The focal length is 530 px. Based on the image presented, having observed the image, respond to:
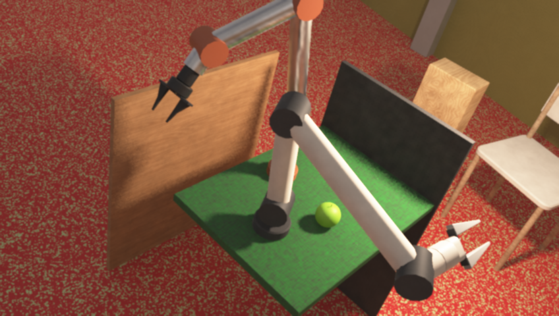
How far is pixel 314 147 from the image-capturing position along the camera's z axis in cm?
125.7

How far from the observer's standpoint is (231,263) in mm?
2268

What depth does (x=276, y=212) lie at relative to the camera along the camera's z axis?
1.451 m

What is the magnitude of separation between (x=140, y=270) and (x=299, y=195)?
84.3cm

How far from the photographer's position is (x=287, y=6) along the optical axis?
4.286 ft

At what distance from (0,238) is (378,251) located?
1500 mm

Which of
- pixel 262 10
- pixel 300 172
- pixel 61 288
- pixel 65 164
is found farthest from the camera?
pixel 65 164

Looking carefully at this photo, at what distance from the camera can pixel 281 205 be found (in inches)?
56.76

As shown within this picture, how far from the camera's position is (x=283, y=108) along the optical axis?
1.257 m

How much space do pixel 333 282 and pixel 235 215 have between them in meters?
0.344

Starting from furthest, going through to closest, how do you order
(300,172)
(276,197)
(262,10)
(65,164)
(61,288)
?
(65,164), (61,288), (300,172), (276,197), (262,10)

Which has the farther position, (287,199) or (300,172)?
(300,172)

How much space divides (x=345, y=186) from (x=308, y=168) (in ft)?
1.907

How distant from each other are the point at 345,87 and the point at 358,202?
0.771 m

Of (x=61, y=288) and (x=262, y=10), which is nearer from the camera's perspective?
(x=262, y=10)

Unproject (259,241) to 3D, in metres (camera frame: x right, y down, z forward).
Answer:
(-0.057, 0.236, 1.498)

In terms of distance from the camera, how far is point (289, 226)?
1.520 meters

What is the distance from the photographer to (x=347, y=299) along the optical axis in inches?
88.91

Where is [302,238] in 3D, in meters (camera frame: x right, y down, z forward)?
(0.068, 0.235, 1.544)

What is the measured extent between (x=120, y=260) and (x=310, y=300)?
1.032 meters

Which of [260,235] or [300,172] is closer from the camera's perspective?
[260,235]

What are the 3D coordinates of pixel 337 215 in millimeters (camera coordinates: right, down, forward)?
(170, 170, 1564)

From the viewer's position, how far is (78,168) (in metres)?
2.505
